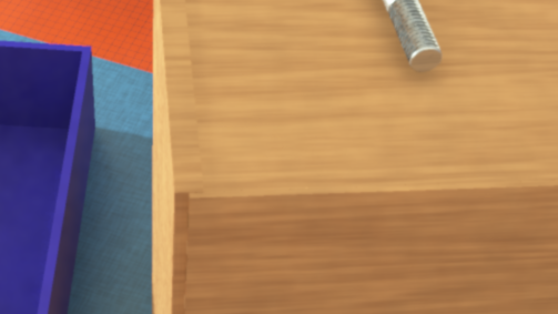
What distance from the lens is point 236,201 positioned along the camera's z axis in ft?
1.981

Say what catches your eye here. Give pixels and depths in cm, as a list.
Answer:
- bolt (399, 0): 68.5 cm

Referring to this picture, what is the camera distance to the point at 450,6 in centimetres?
72.2

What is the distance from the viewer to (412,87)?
66.9 centimetres

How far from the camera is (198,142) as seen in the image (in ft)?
2.047

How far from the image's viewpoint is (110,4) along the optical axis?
9.066 feet

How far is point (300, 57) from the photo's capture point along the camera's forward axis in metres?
0.678

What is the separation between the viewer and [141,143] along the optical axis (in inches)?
49.83
